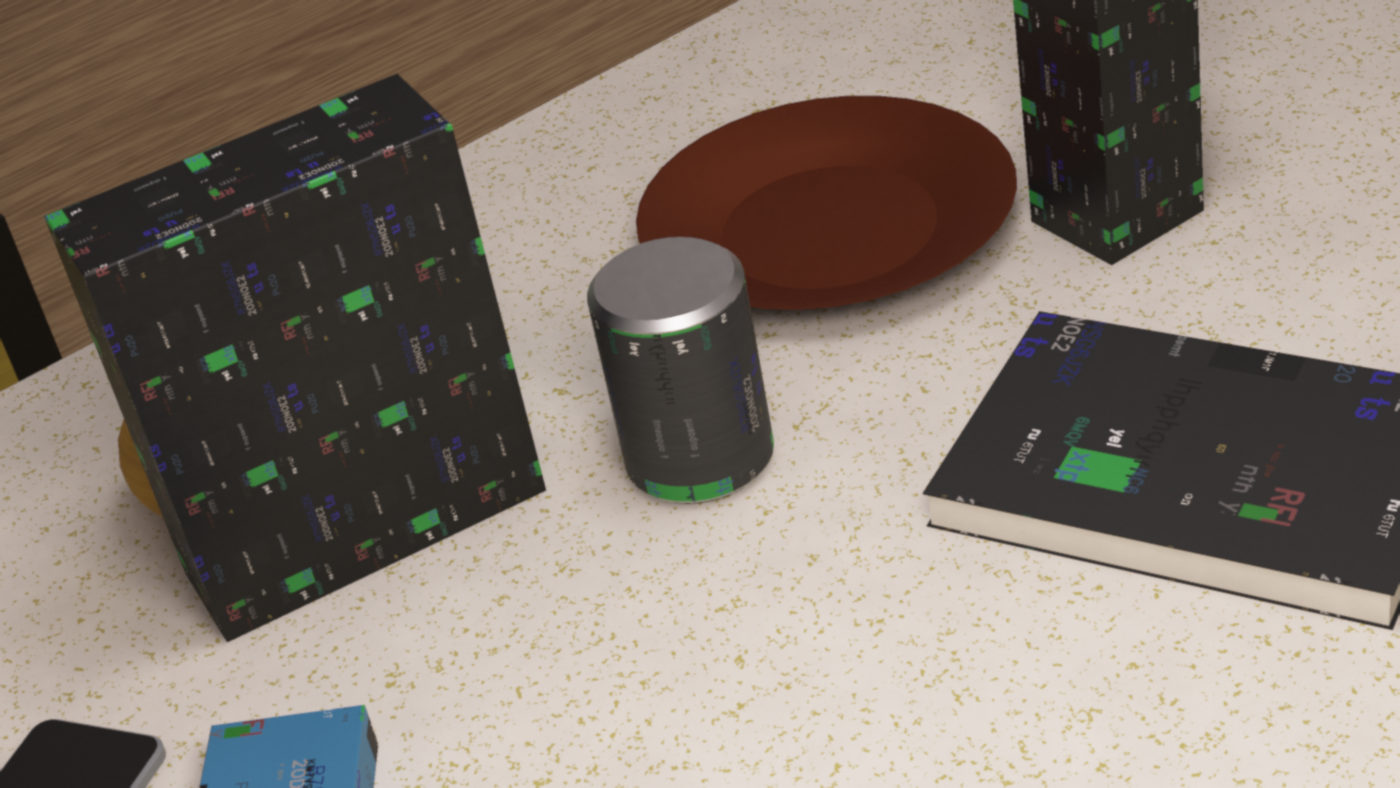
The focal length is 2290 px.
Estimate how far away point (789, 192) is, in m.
1.297
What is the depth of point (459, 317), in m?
1.050
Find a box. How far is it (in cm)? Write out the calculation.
Pixel: (306, 350)
Edge pixels: (234, 139), (402, 558)
Span in pixels = √((402 - 234)² + (558 - 139)²) = 451 px
Actual span ≈ 21.9 cm
Depth = focal length · actual span / span in pixels = 2290 · 21.9 / 451 = 111.2 cm
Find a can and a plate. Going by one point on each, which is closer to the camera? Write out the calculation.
Can: at (682, 369), depth ≈ 104.7 cm
Plate: at (836, 197), depth ≈ 128.6 cm
Comparison: 104.7 < 128.6
Closer to the camera: can
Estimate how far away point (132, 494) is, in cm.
117.7
